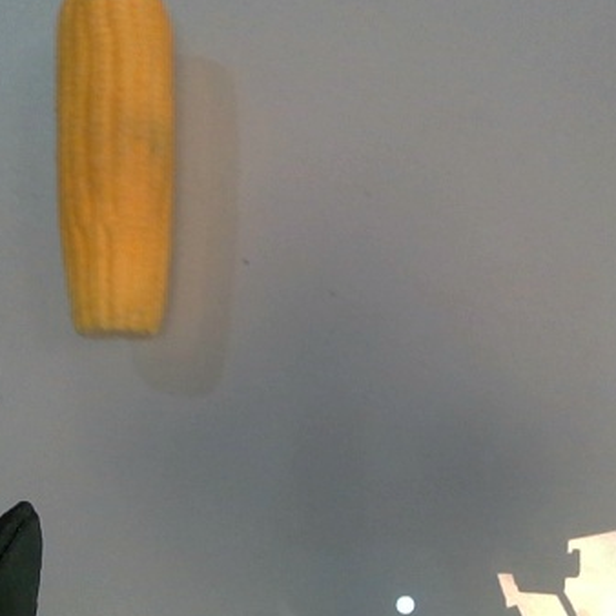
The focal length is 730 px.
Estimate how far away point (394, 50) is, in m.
0.327
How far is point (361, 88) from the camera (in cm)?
32.6
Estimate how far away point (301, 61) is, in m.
0.333
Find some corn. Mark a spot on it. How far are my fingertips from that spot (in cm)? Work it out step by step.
Where the fingertips would meet: at (336, 534), depth ≈ 10.0 cm
Corn: at (115, 42), depth ≈ 29.9 cm
Forward = object depth − fingertip depth = 29.9 − 10.0 = 19.9 cm
Right of the fingertips ≈ -7.6 cm
Down from the fingertips ≈ -15.9 cm
Distance = √(forward² + right² + down²) = √(19.9² + (-7.6)² + (-15.9)²) = 26.6 cm
